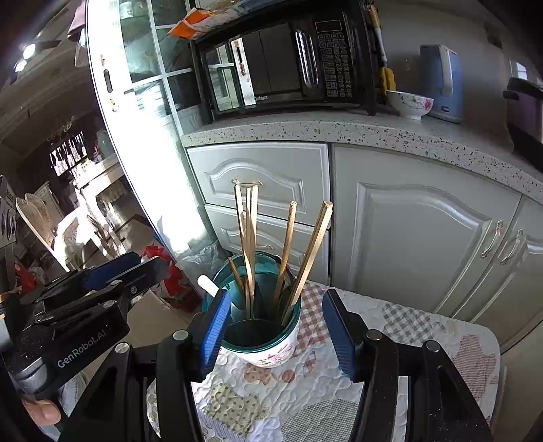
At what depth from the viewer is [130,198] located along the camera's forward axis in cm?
237.9

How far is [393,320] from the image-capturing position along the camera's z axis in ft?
0.97

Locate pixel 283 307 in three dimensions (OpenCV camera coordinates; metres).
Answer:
(0.012, 0.084, 0.257)

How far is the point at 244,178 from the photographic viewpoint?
548mm

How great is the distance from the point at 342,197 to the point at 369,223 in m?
0.09

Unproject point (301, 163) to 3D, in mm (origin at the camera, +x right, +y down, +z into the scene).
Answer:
(60, -168, 424)

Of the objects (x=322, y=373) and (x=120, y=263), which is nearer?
(x=120, y=263)

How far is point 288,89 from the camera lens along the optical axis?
16.45 inches

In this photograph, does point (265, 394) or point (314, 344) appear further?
point (314, 344)

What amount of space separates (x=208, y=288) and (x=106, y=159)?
1525 mm

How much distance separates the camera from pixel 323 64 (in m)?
0.33

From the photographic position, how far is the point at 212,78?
489 mm

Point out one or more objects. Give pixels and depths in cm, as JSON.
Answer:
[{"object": "patchwork cloth", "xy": [407, 326], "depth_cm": 27.9}, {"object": "white spoon handle", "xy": [208, 284], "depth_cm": 24.8}]

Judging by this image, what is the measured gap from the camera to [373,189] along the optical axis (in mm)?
395

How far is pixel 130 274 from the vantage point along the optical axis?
11.6 centimetres

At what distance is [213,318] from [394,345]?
0.08 m

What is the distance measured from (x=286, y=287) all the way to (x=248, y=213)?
10.0cm

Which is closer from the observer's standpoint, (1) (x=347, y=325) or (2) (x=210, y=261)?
(1) (x=347, y=325)
